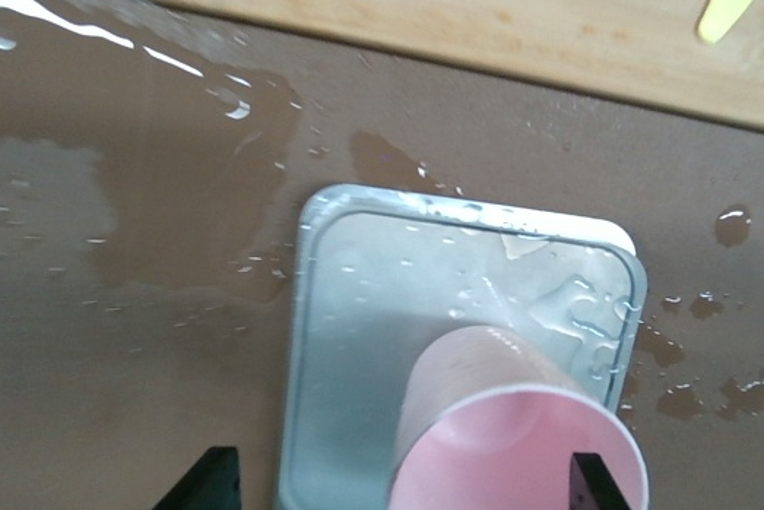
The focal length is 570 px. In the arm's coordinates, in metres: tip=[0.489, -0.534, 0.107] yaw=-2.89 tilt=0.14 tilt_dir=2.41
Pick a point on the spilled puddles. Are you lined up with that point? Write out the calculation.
Spilled puddles: at (56, 22)
Where the gripper would land: (404, 446)
Error right in the picture ~ -0.138 m
Error up in the picture ~ 0.150 m
Picture right, in the arm's axes = (cos(yaw), sin(yaw)) = (cos(-2.89), sin(-2.89)) = (-0.969, -0.249)
Picture up, in the arm's axes = (-sin(yaw), cos(yaw)) = (0.249, -0.969)
Move = error right * picture right + error up * picture up = -0.138 * (-0.969, -0.249) + 0.150 * (0.249, -0.969) = (0.171, -0.111) m
Goal = tip + move = (0.489, -0.534) + (0.171, -0.111) = (0.660, -0.645) m
Distance to move = sqrt(0.171**2 + (-0.111)**2) = 0.204 m
Lined up (within 0.02 m)? 0.204 >= 0.02, so no
